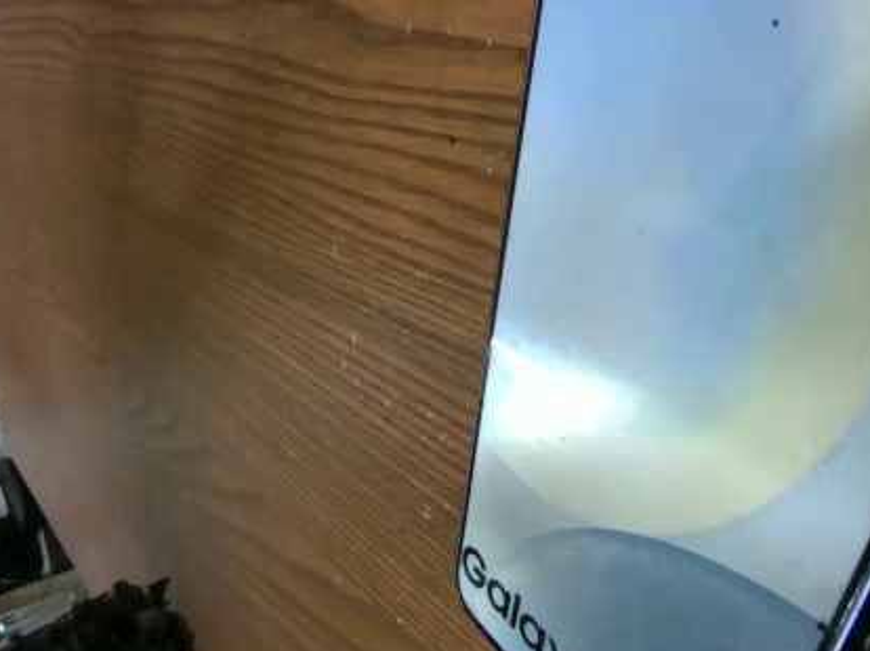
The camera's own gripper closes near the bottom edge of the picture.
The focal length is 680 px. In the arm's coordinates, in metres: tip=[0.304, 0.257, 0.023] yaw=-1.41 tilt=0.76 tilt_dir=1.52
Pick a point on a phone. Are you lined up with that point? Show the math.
Phone: pixel (805, 164)
Going straight down, the gripper lands at: (621, 549)
Gap right in the picture: about 0.023 m
Gap up in the picture: about 0.061 m
Picture right, in the arm's axes = (cos(yaw), sin(yaw)) = (cos(-1.41), sin(-1.41)) = (0.160, -0.987)
Picture up, in the arm's axes = (-sin(yaw), cos(yaw)) = (0.987, 0.160)
Move = gap right * picture right + gap up * picture up = 0.023 * (0.160, -0.987) + 0.061 * (0.987, 0.160) = (0.064, -0.013) m
New position = tip + move = (0.304, 0.257) + (0.064, -0.013) = (0.368, 0.244) m
Length of the move = sqrt(0.064^2 + (-0.013)^2) = 0.065 m
Lined up (within 0.02 m)? 0.065 >= 0.02, so no
